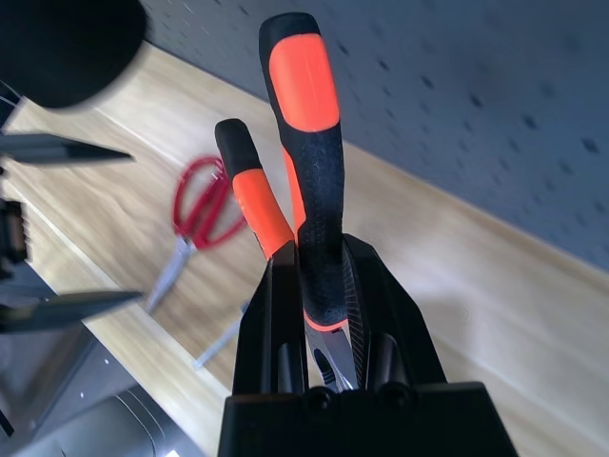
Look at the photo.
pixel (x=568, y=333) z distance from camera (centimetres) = 25.1
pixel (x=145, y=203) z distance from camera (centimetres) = 40.0
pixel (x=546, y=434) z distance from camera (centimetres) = 24.6
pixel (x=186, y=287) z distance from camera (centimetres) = 36.0
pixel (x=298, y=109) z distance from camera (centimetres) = 11.6
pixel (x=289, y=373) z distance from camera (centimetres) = 7.9
